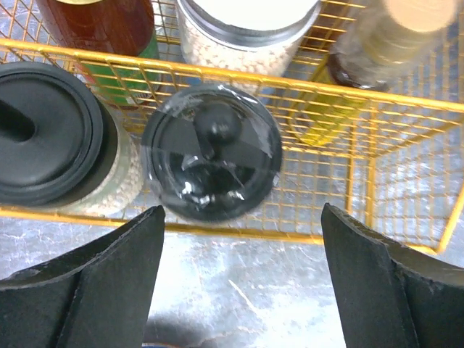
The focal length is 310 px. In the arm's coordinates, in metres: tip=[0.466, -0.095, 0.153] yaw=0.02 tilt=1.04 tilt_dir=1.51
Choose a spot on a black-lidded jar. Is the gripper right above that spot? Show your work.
Black-lidded jar: pixel (226, 122)
Spot straight below the gripper: (243, 215)
Gap right in the image ≈ -0.012 m
Gap up in the image ≈ 0.025 m
Image right, in the arm's axes = (cos(yaw), sin(yaw)) = (cos(0.02), sin(0.02)) = (1.000, 0.020)
Image up, in the arm's axes = (-sin(yaw), cos(yaw)) = (-0.020, 1.000)
Move = gap right × image right + gap up × image up = -0.012 × (1.000, 0.020) + 0.025 × (-0.020, 1.000) = (-0.013, 0.025) m
New position = tip + move = (0.466, -0.095) + (-0.013, 0.025) = (0.453, -0.070) m
Length of the move = √((-0.013)² + 0.025²) = 0.028 m
Lined up (within 0.02 m)? 0.028 ≥ 0.02, so no
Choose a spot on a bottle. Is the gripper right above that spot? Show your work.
Bottle: pixel (103, 25)
Spot straight below the gripper: (243, 215)
Gap right in the image ≈ -0.064 m
Gap up in the image ≈ 0.081 m
Image right, in the arm's axes = (cos(yaw), sin(yaw)) = (cos(0.02), sin(0.02)) = (1.000, 0.020)
Image up, in the arm's axes = (-sin(yaw), cos(yaw)) = (-0.020, 1.000)
Move = gap right × image right + gap up × image up = -0.064 × (1.000, 0.020) + 0.081 × (-0.020, 1.000) = (-0.066, 0.080) m
New position = tip + move = (0.466, -0.095) + (-0.066, 0.080) = (0.400, -0.015) m
Length of the move = √((-0.066)² + 0.080²) = 0.104 m
Lined up (within 0.02 m)? 0.104 ≥ 0.02, so no
